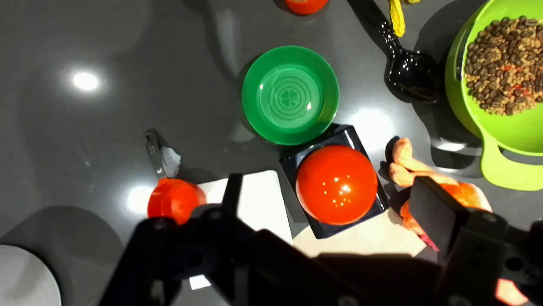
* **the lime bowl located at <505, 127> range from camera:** 0.401m
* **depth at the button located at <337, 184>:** 0.326m
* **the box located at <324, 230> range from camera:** 0.369m
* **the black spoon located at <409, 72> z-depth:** 0.395m
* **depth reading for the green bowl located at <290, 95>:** 0.423m
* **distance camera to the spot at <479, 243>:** 0.093m
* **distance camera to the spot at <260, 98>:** 0.423m
